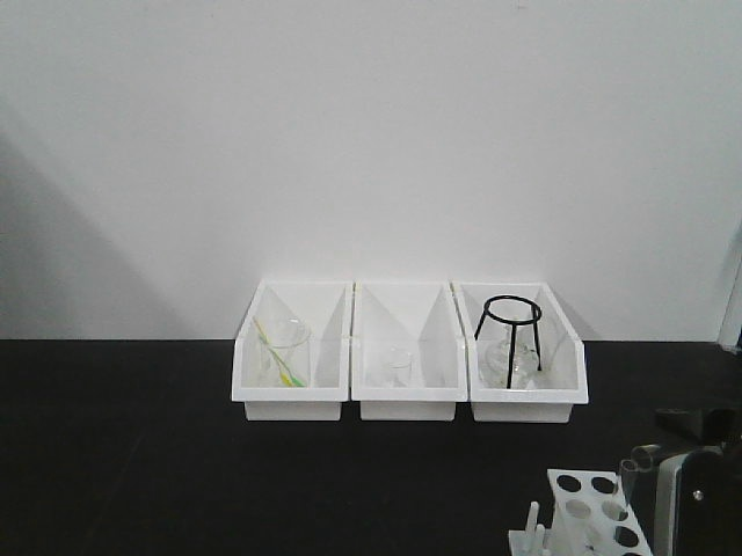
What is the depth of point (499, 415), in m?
0.786
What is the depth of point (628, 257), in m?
0.925
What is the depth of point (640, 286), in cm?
94.0
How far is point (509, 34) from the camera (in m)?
0.787
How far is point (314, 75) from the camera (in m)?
0.809
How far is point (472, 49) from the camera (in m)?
0.792
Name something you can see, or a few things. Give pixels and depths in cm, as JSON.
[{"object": "clear glassware in right bin", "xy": [509, 359], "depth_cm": 85.5}, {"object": "large clear glass beaker", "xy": [283, 344], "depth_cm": 96.0}, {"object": "yellow green stirring stick", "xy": [288, 377], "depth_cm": 86.6}, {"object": "small clear glass beaker", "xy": [395, 360], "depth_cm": 90.4}, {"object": "black wire tripod stand", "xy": [486, 313], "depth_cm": 92.7}]
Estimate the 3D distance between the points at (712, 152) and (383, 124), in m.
0.490
